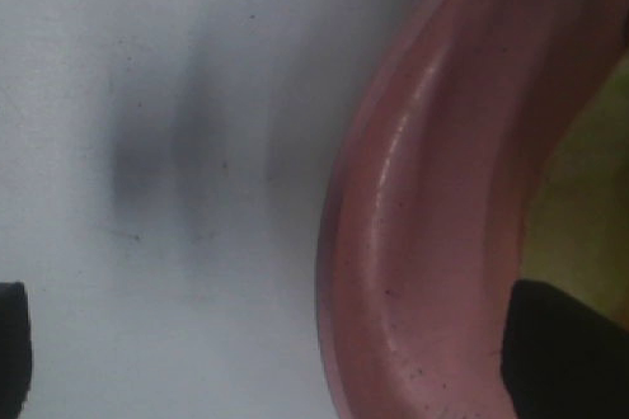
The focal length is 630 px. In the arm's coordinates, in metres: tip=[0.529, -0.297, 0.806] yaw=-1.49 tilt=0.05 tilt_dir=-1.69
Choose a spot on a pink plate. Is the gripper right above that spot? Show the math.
Pink plate: at (422, 264)
Going straight down, the gripper lands at: (256, 214)
Error right in the picture ≈ 0.042 m
Error up in the picture ≈ -0.010 m
Picture right, in the arm's axes = (cos(yaw), sin(yaw)) = (cos(-1.49), sin(-1.49)) = (0.081, -0.997)
Picture up, in the arm's axes = (-sin(yaw), cos(yaw)) = (0.997, 0.081)
Move = error right × picture right + error up × picture up = 0.042 × (0.081, -0.997) + (-0.010) × (0.997, 0.081) = (-0.007, -0.043) m
Goal = tip + move = (0.529, -0.297) + (-0.007, -0.043) = (0.522, -0.340) m
Length of the move = √((-0.007)² + (-0.043)²) = 0.044 m
Lined up (within 0.02 m)? 0.044 ≥ 0.02, so no
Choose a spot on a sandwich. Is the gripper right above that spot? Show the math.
Sandwich: at (606, 175)
Going straight down, the gripper lands at: (256, 214)
Error right in the picture ≈ 0.075 m
Error up in the picture ≈ 0.020 m
Picture right, in the arm's axes = (cos(yaw), sin(yaw)) = (cos(-1.49), sin(-1.49)) = (0.081, -0.997)
Picture up, in the arm's axes = (-sin(yaw), cos(yaw)) = (0.997, 0.081)
Move = error right × picture right + error up × picture up = 0.075 × (0.081, -0.997) + 0.020 × (0.997, 0.081) = (0.026, -0.073) m
Goal = tip + move = (0.529, -0.297) + (0.026, -0.073) = (0.555, -0.370) m
Length of the move = √(0.026² + (-0.073)²) = 0.077 m
Lined up (within 0.02 m)? 0.077 ≥ 0.02, so no
